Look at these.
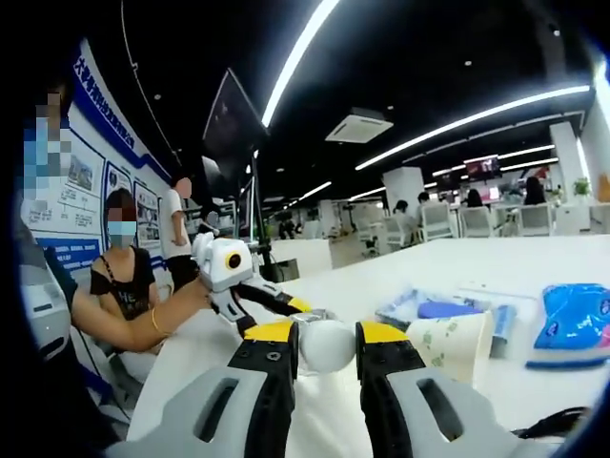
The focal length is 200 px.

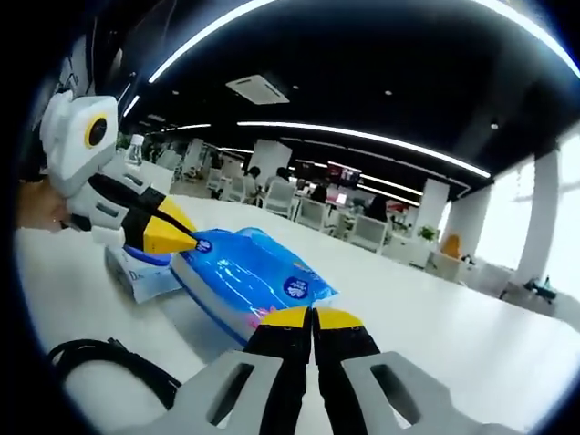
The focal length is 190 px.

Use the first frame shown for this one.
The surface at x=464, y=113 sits 2.63 m from the camera.
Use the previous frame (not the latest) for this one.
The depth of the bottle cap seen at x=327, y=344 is 0.10 m.
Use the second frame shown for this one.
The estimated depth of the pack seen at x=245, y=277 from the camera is 0.16 m.
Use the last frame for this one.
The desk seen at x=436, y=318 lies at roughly 0.28 m from the camera.
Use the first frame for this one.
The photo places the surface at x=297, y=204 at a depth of 5.03 m.
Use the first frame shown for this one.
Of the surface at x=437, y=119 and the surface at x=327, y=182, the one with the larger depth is the surface at x=327, y=182.
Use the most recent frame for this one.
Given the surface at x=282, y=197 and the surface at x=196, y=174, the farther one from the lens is the surface at x=196, y=174.
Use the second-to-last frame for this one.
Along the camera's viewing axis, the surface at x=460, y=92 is 2.08 m out.
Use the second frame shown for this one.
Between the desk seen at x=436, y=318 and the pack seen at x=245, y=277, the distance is 0.40 m.
